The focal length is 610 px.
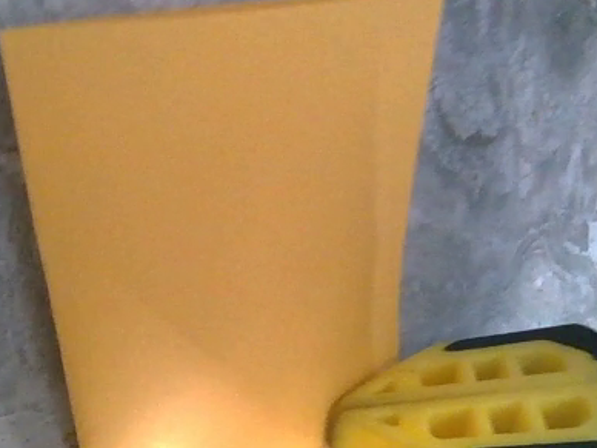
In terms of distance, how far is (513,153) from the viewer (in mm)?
206

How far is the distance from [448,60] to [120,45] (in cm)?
10.0

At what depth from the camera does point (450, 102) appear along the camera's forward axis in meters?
0.167

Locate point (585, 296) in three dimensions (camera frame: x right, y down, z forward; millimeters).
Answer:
(143, 37, 314)

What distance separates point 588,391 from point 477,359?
1.08 inches

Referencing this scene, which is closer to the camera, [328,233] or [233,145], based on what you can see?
[233,145]

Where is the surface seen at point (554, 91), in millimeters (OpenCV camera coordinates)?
(88, -45, 222)

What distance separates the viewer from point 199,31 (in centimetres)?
9.6

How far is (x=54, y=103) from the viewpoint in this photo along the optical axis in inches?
3.17

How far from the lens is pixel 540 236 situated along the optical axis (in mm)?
243

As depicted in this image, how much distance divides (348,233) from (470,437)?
0.169ft

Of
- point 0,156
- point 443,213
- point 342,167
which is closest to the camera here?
point 0,156

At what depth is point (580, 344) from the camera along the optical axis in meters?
0.155

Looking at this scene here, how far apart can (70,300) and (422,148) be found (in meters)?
0.103

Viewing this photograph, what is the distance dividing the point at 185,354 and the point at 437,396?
68 millimetres

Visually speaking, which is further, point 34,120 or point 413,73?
point 413,73

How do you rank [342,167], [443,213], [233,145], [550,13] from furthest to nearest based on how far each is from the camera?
[550,13] > [443,213] > [342,167] > [233,145]

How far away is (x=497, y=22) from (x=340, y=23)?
0.248 ft

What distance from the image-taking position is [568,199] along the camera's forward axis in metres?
0.258

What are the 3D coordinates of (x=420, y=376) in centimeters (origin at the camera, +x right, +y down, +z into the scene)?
(3.1, 3.9, 15.6)

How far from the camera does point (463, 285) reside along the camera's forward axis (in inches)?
7.82

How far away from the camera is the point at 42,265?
0.085m

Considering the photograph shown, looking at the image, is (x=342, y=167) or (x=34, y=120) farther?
(x=342, y=167)
